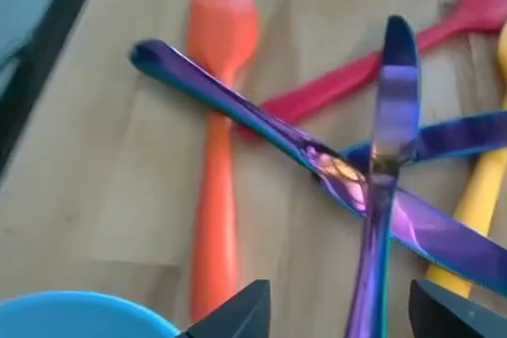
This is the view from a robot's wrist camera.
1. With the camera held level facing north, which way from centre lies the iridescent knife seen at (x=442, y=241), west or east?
east
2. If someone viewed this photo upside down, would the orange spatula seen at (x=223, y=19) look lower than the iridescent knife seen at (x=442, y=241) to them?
yes
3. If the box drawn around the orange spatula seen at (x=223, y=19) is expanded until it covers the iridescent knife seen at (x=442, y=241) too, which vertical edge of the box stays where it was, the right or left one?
left
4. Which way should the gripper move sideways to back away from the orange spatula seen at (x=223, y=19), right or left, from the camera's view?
right
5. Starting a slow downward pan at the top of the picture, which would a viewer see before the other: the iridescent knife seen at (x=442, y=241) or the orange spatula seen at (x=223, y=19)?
the orange spatula
